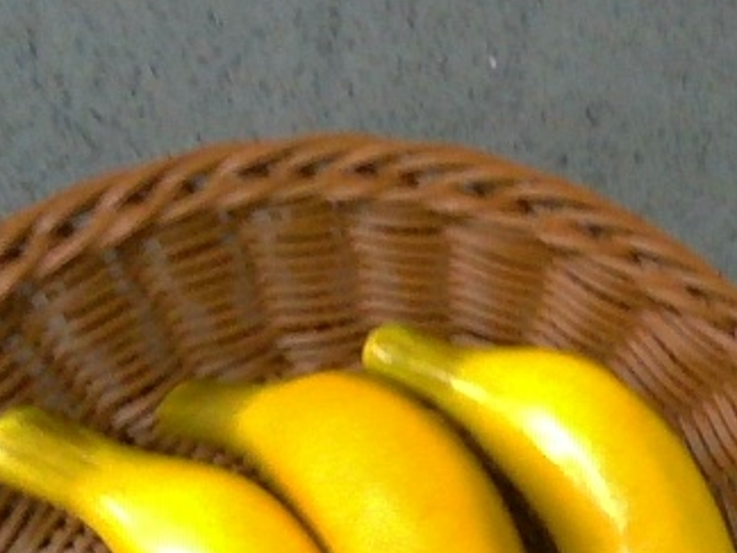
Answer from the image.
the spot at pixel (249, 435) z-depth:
21.0 cm
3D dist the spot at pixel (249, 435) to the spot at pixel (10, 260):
6.3 cm
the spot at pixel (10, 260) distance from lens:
19.9 cm
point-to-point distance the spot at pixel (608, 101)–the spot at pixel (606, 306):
11.3 cm
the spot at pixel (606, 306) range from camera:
22.2 cm
